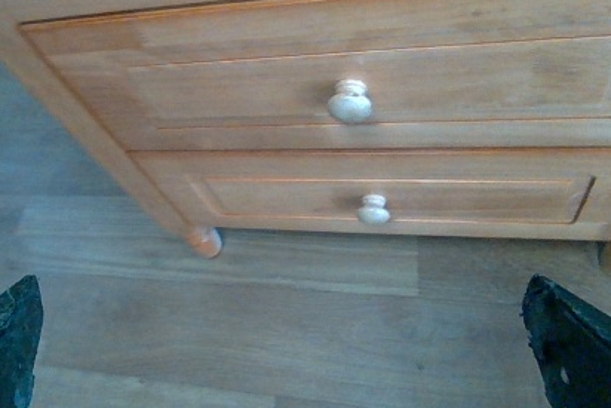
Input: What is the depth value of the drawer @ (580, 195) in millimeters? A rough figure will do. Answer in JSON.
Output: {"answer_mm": 409}
